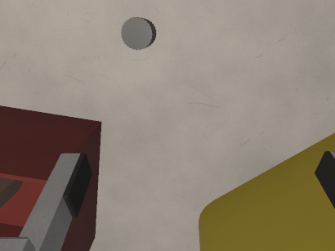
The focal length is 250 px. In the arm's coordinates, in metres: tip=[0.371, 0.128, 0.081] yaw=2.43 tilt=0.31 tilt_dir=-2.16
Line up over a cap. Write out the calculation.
Cap: at (138, 33)
Going straight down, the gripper lands at: (195, 104)
Error right in the picture ≈ -0.033 m
Error up in the picture ≈ 0.047 m
Picture right, in the arm's axes = (cos(yaw), sin(yaw)) = (cos(2.43), sin(2.43)) = (-0.757, 0.653)
Picture up, in the arm's axes = (-sin(yaw), cos(yaw)) = (-0.653, -0.757)
Move = error right × picture right + error up × picture up = -0.033 × (-0.757, 0.653) + 0.047 × (-0.653, -0.757) = (-0.006, -0.057) m
Goal = tip + move = (0.371, 0.128) + (-0.006, -0.057) = (0.365, 0.071) m
Length of the move = √((-0.006)² + (-0.057)²) = 0.057 m
Lined up before the move (within 0.02 m)? 0.057 ≥ 0.02, so no
